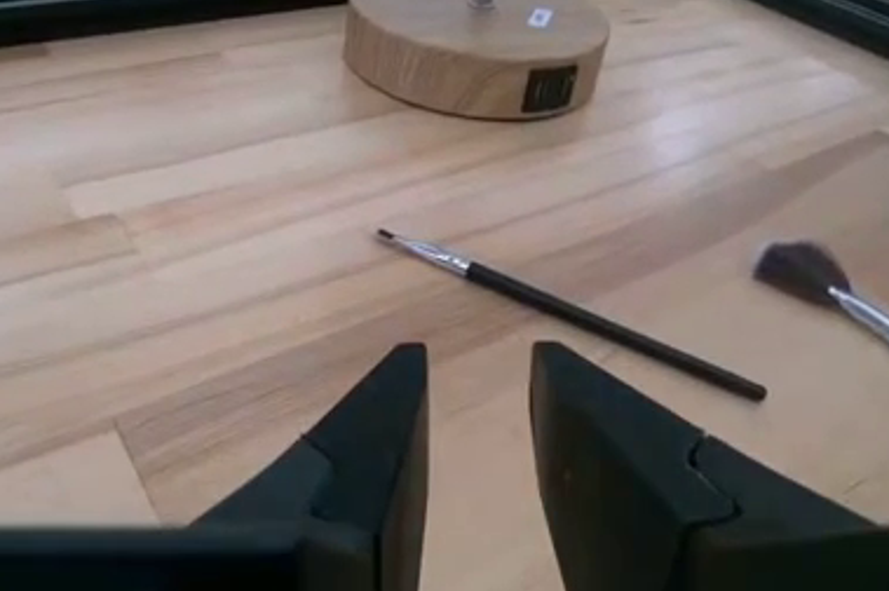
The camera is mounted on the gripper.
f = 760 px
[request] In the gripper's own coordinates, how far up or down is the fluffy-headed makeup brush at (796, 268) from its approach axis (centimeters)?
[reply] You'd move 5.2 centimeters down.
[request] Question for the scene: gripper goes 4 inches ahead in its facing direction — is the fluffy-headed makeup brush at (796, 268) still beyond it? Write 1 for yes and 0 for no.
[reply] 1
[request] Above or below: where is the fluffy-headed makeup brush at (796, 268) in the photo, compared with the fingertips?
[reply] In the photo, the fluffy-headed makeup brush at (796, 268) is above the fingertips.
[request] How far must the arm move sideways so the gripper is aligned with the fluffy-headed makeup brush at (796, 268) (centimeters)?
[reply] From here, 13.9 centimeters right.
